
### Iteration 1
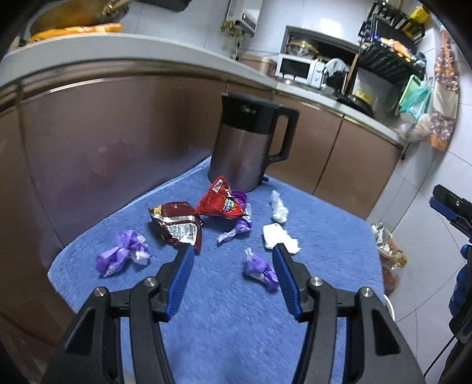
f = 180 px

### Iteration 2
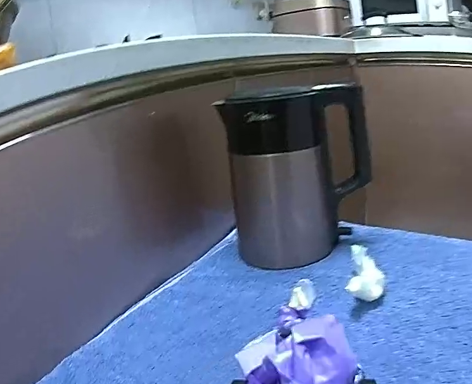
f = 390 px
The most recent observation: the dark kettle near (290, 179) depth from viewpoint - 51cm
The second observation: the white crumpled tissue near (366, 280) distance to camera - 41cm
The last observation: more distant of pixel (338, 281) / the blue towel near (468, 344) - Pixel (338, 281)
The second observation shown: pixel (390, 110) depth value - 111cm
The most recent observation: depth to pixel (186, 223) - 61cm
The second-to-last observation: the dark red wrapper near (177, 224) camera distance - 31cm
